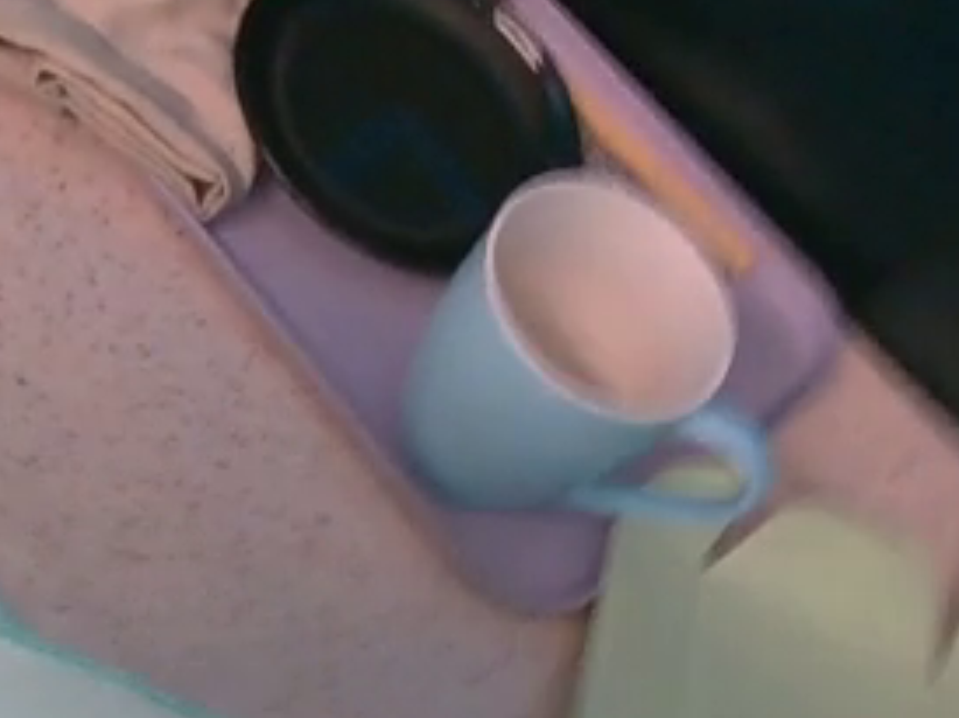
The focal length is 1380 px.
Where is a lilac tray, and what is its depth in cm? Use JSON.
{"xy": [344, 313], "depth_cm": 50.2}
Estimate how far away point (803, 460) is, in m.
0.54
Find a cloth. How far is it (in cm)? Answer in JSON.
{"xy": [120, 15], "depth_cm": 50.9}
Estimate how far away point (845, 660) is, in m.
0.49
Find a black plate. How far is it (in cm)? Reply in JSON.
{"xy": [400, 110], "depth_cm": 53.8}
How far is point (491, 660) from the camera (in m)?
0.46
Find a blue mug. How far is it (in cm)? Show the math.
Pixel: (579, 341)
Edges: (430, 332), (730, 354)
Size in the image = sqrt((730 - 430)^2 + (354 - 332)^2) = 301 px
Actual size: about 9.1 cm
Depth = focal length * actual size / size in the image = 1380 * 9.1 / 301 = 41.7 cm
